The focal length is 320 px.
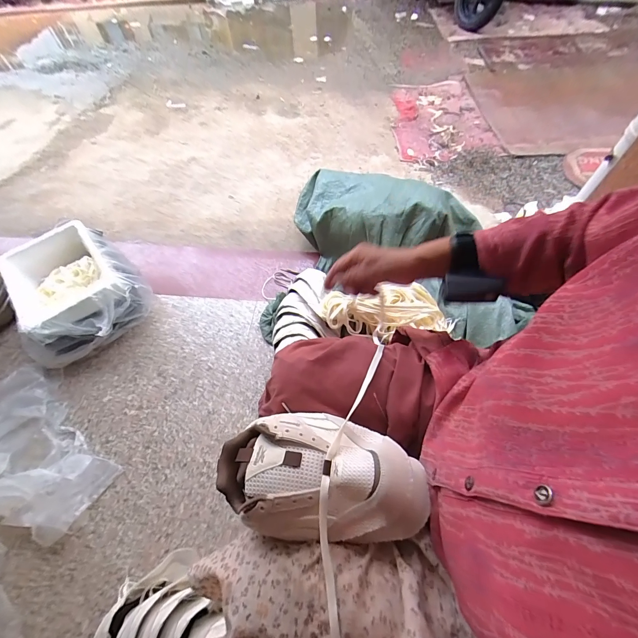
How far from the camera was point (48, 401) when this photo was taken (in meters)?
0.872

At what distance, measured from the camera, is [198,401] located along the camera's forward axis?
2.804 ft

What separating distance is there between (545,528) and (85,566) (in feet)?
2.960

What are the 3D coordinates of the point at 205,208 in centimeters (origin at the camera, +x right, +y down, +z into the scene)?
(-48.7, -47.4, 135.1)

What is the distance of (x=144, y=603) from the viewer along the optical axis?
573 millimetres

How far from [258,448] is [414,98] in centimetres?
245.4

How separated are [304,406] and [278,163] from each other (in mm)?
1464

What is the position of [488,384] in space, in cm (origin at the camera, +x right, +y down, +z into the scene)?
(14.5, 5.6, 26.9)

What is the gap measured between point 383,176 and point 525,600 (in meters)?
0.995

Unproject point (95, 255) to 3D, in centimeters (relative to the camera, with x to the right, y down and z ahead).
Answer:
(-68.3, -19.3, 96.4)

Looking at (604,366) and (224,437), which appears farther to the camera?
(224,437)

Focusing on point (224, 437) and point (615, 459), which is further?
point (224, 437)

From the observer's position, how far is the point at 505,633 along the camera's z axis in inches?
8.05

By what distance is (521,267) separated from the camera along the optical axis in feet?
1.245

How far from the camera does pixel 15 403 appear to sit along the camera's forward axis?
2.749 ft

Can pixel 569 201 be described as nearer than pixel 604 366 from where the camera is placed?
No

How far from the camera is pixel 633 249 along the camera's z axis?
0.217 meters

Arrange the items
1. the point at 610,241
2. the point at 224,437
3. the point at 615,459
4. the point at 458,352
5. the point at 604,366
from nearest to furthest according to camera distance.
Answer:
the point at 615,459, the point at 604,366, the point at 610,241, the point at 458,352, the point at 224,437

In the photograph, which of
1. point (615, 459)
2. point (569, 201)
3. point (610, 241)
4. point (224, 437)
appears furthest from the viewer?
point (569, 201)

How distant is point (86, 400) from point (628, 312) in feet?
3.636

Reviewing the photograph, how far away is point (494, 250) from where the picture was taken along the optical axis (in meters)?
0.382

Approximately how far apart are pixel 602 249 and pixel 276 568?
1.458 feet

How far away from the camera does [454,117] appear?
6.455 feet
